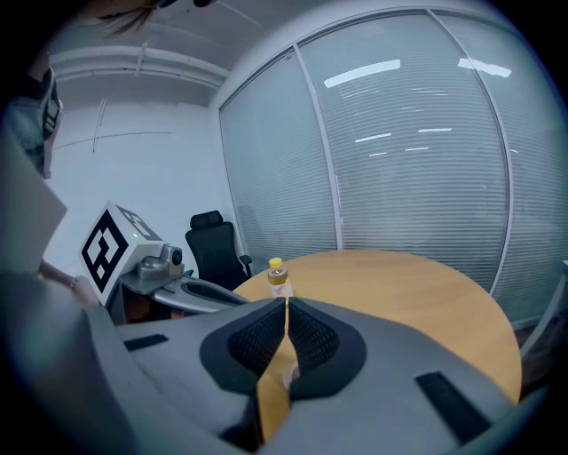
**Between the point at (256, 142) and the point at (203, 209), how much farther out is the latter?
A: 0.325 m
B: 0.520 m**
A

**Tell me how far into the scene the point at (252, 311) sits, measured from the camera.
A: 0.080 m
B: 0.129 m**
A

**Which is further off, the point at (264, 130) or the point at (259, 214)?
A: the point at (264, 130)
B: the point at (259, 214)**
B

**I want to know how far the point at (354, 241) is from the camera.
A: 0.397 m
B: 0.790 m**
B

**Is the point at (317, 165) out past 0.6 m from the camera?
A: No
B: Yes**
B

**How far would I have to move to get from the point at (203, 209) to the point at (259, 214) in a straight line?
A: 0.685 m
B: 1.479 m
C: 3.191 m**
A

